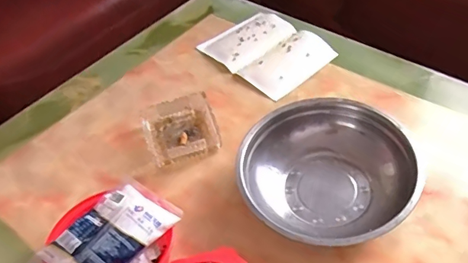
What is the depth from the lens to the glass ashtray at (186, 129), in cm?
79.6
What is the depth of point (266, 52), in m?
0.93
